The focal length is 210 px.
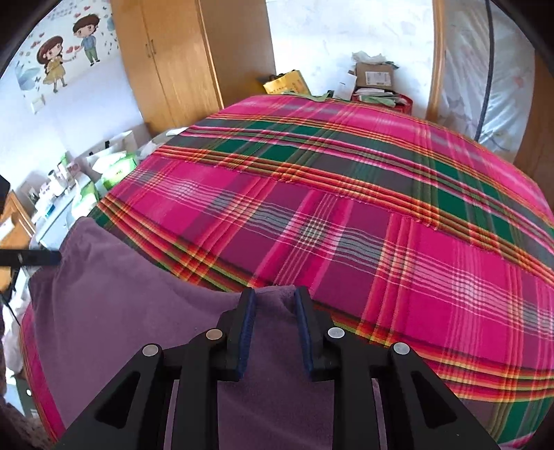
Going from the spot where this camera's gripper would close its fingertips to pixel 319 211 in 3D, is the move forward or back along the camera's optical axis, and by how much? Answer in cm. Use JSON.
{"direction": "forward", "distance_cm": 4.4}

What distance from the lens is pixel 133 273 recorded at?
134 millimetres

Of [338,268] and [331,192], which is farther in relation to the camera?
[331,192]

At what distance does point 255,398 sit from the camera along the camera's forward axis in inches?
3.37

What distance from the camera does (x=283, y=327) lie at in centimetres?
11.0

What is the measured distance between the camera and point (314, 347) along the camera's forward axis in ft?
0.241

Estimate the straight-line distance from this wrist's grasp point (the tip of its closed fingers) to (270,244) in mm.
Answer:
43

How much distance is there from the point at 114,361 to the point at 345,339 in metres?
0.145

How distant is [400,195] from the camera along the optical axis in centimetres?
17.6

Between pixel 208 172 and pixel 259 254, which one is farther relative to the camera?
pixel 208 172

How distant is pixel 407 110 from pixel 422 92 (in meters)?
0.228

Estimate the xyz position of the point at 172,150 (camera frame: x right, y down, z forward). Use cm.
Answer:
(-16.9, -14.2, 29.8)

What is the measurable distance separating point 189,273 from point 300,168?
0.149 m

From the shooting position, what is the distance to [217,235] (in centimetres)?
17.1

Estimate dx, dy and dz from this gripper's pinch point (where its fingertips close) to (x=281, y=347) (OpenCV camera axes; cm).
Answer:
(0.2, 2.2, -2.6)

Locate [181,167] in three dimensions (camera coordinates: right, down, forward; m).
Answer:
(-0.127, -0.094, 0.255)

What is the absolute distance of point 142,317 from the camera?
113mm

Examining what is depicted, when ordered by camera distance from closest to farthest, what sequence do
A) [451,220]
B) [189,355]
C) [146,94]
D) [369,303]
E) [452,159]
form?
[189,355]
[369,303]
[451,220]
[452,159]
[146,94]

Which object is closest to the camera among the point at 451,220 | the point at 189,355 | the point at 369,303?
the point at 189,355

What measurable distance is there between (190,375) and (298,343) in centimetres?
6.4

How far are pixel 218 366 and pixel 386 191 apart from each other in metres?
0.193

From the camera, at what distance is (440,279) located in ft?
0.394

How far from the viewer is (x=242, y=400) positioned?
0.085 meters

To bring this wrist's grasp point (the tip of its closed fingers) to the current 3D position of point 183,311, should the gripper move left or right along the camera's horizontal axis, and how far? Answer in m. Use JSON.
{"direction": "left", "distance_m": 0.058}

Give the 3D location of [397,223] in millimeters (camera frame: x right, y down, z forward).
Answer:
(100, -12, 156)

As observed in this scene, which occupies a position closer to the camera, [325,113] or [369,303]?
[369,303]

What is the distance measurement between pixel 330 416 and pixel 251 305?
7.3cm
